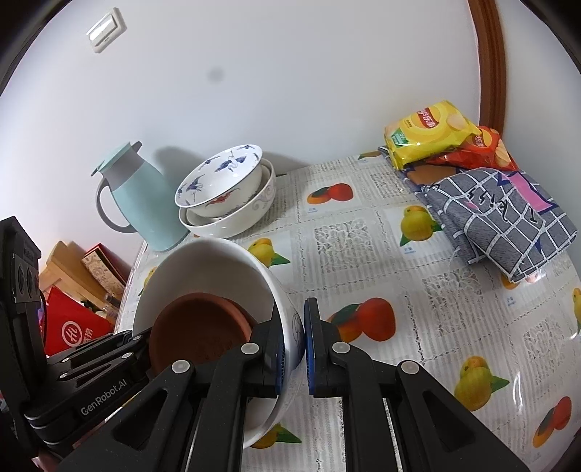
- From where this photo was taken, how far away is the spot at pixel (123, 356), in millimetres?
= 88
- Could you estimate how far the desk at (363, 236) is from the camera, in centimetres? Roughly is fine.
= 31
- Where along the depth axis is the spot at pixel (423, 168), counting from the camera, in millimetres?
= 349
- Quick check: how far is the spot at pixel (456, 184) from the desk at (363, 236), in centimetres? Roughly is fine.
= 17
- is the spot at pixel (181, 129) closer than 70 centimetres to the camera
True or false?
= true
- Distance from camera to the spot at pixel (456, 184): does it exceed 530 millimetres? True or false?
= false
